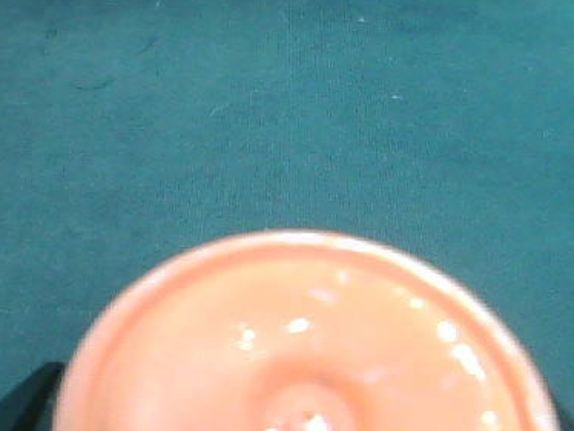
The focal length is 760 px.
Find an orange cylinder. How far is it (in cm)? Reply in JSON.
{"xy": [295, 414], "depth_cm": 8.7}
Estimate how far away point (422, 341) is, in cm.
9.3
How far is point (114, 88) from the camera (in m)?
0.658
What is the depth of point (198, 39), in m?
0.702
